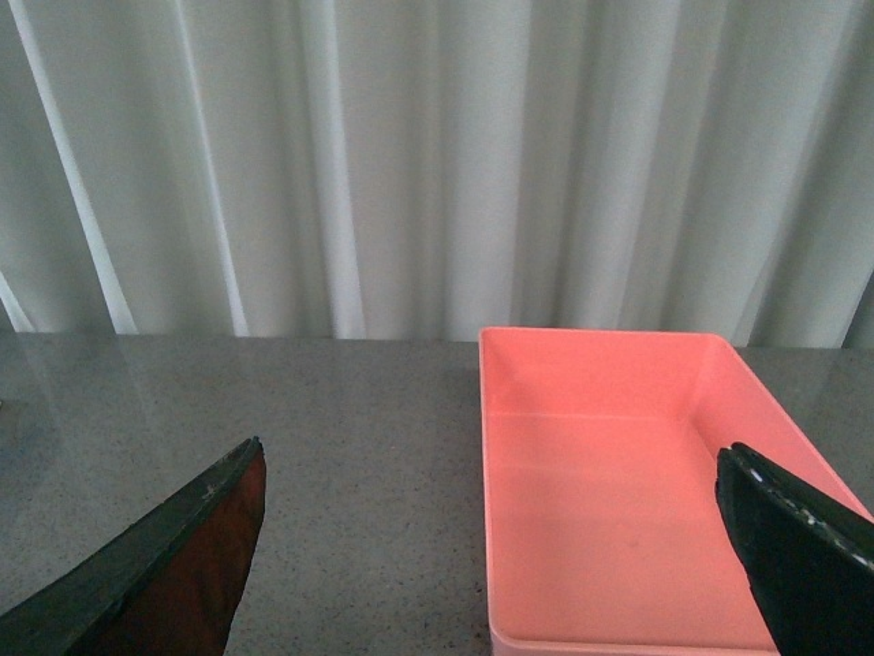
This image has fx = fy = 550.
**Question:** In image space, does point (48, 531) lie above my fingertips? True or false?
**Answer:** False.

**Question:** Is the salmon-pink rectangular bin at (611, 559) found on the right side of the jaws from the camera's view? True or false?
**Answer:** true

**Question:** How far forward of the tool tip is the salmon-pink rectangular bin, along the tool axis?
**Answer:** Roughly 21.1 cm ahead of the tips.

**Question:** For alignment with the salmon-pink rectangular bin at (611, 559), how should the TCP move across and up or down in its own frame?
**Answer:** It's 13.1 cm to the right and 30.5 cm down in the gripper's frame.

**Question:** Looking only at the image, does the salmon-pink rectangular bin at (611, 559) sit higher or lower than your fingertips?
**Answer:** The salmon-pink rectangular bin at (611, 559) is lower in the image.

